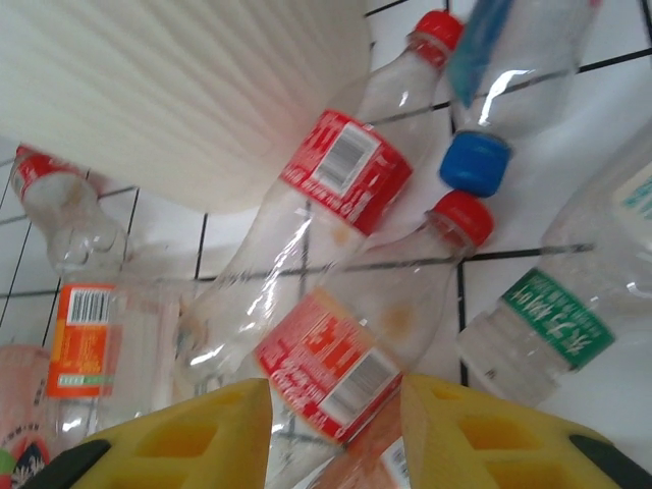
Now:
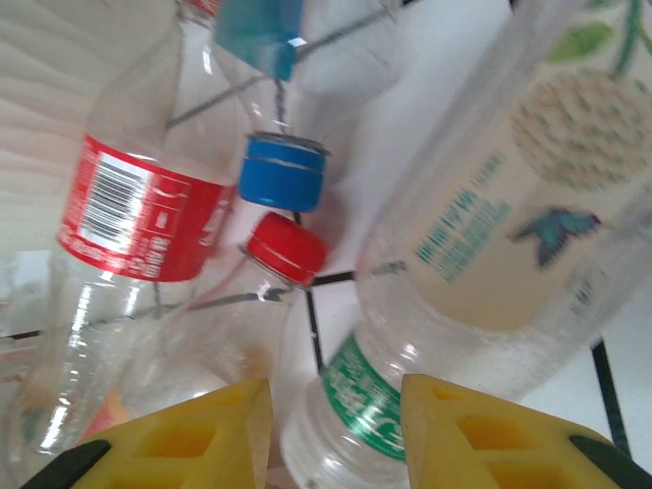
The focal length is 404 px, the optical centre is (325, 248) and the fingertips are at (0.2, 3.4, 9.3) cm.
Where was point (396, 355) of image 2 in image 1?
[592, 274]
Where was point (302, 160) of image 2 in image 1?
[498, 152]
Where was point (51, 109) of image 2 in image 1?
[295, 93]
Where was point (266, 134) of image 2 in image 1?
[472, 132]
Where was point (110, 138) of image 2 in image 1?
[355, 114]
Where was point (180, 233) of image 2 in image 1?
[379, 195]
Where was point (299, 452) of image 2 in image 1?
[477, 350]
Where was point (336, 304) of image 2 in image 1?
[486, 275]
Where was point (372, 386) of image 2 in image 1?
[560, 298]
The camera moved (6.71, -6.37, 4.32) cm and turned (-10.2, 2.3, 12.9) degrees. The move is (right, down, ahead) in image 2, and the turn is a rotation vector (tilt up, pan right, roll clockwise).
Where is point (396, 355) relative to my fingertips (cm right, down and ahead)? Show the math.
Same point in image 1: (592, 274)
Lens distortion: small
Without the rotation = (592, 274) rotated by (10.2, -2.3, -12.9) degrees = (565, 144)
Parallax in y = 144 − 355 = -211 px
Pixels from centre = 144 − 248 = -104 px
Depth = (focal length × move down − pixels from centre × move ahead) ÷ parallax = (404 × (-6.37) − (-104) × 4.32) ÷ (-211) = (-2573.48 − (-449.28)) ÷ (-211) = -2124.2 ÷ (-211) = 10.1 cm
Right of the camera = (x − centre x) × depth ÷ focal length = (396 − 325) × 10.1 ÷ 404 = 1.8 cm
Down from the camera = (y − centre y) × depth ÷ focal length = (355 − 248) × 10.1 ÷ 404 = 2.7 cm
Offset = (right, down, depth) − fingertips = (1.8, 2.7, 10.1) − (0.2, 3.4, 9.3) = (1.6, -0.7, 0.8) cm
Between the fingers? maybe
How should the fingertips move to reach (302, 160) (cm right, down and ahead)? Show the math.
Same point in image 1: (498, 152)
Lens distortion: small
Without the rotation = (498, 152) rotated by (10.2, -2.3, -12.9) degrees = (455, 37)
Parallax in x = 455 − 302 = 153 px
Pixels from centre = 455 − 325 = 130 px
Depth = (focal length × move right − pixels from centre × move ahead) ÷ parallax = (404 × 6.71 − 130 × 4.32) ÷ 153 = (2710.84 − 561.6) ÷ 153 = 2149.24 ÷ 153 = 14.0 cm
Right of the camera = (x − centre x) × depth ÷ focal length = (302 − 325) × 14.0 ÷ 404 = -0.8 cm
Down from the camera = (y − centre y) × depth ÷ focal length = (160 − 248) × 14.0 ÷ 404 = -3.0 cm
Offset = (right, down, depth) − fingertips = (-0.8, -3.0, 14.0) − (0.2, 3.4, 9.3) = (-1.0, -6.4, 4.7) cm
Between the fingers? no
